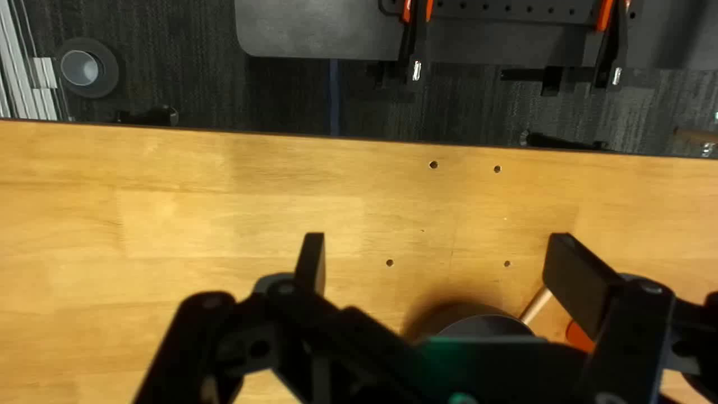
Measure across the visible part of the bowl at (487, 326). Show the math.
Real size ≈ 10.0 cm
Opposite edges: (444, 327), (525, 324)
Apparent size = √((525 - 444)² + (327 - 324)²) = 81 px
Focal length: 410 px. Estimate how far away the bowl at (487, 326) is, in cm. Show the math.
Distance = focal length · real size / apparent size = 410 · 10.0 / 81 = 50.6 cm
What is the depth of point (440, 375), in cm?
7.4
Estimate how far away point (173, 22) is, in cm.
114.7
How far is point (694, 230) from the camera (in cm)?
57.0
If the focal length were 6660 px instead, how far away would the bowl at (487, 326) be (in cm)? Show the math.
Distance = focal length · real size / apparent size = 6660 · 10.0 / 81 = 822.2 cm
